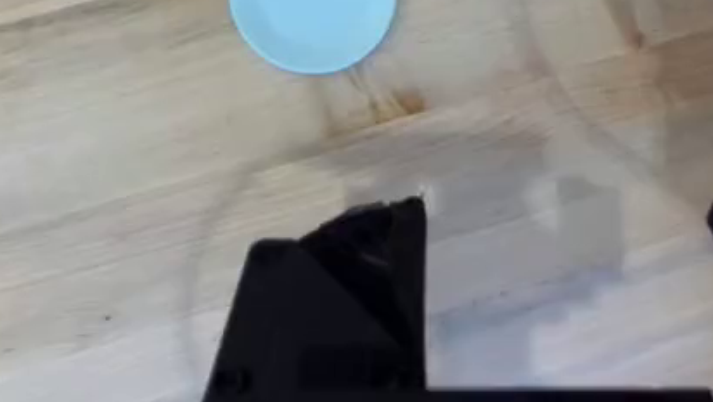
So how far away from us is the point at x=32, y=193 in this picture?
18.0 inches.
So how far away from us is the point at x=255, y=38 in this picture?
17.3 inches.
So how far away from us is the point at x=468, y=25 in this picture?
17.2 inches.
So how far away from us is the point at x=127, y=286 in this picture?
17.9 inches.
So how far away from us is the point at x=248, y=68 in this picture?
17.6 inches.
